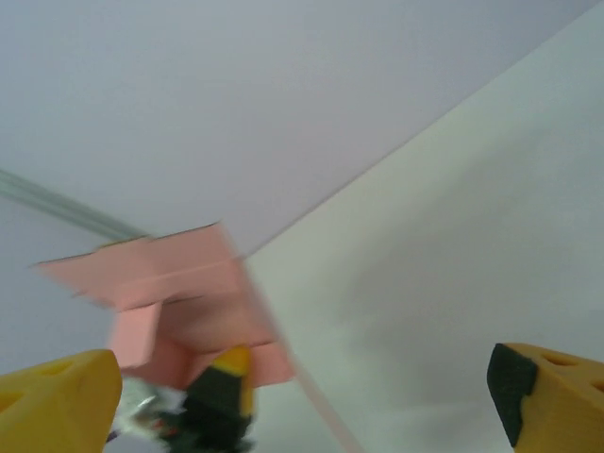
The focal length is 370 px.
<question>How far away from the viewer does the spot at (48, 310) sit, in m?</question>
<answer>Somewhere near 0.666m.</answer>
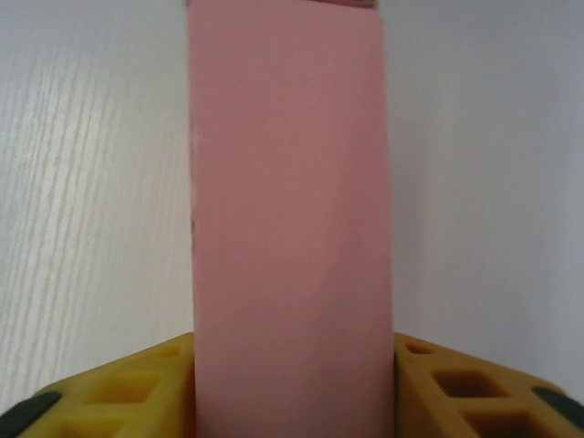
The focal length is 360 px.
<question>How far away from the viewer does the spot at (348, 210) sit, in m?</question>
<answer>Somewhere near 0.078m.</answer>
